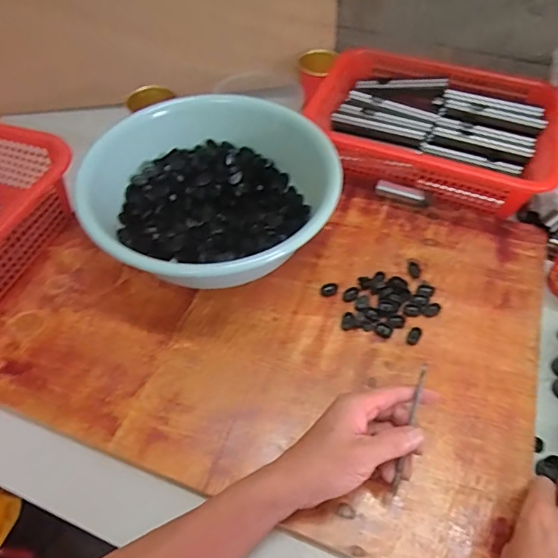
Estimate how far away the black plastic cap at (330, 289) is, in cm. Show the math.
Edge pixels: (320, 290), (337, 290)
Real size ≈ 2.1 cm
Size in pixels = 337 - 320 = 17 px
Focal length ≈ 460 px
Distance = focal length · real size / size in pixels = 460 · 2.1 / 17 = 56.8 cm
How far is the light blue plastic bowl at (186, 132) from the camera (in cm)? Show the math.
Edge pixels: (73, 190), (342, 190)
Real size ≈ 33.2 cm
Size in pixels = 342 - 73 = 269 px
Distance = focal length · real size / size in pixels = 460 · 33.2 / 269 = 56.8 cm
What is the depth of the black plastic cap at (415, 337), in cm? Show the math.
Edge pixels: (418, 327), (409, 345)
Real size ≈ 2.3 cm
Size in pixels = √((418 - 409)² + (345 - 327)²) = 20 px
Distance = focal length · real size / size in pixels = 460 · 2.3 / 20 = 52.9 cm
